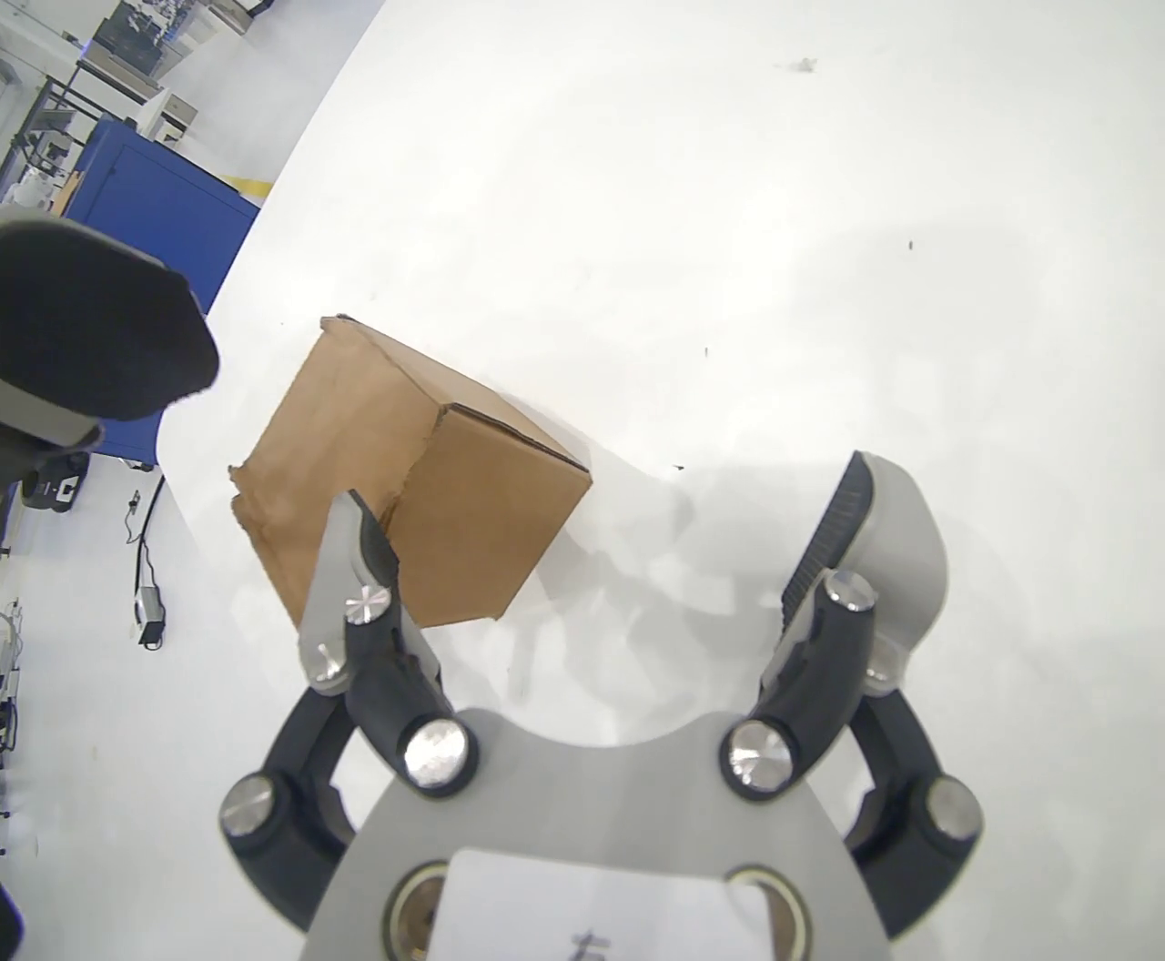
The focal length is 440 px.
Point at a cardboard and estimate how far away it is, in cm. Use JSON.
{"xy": [467, 485], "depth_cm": 13.4}
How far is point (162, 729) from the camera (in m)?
1.728
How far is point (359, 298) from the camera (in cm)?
30.3
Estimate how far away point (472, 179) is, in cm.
27.9
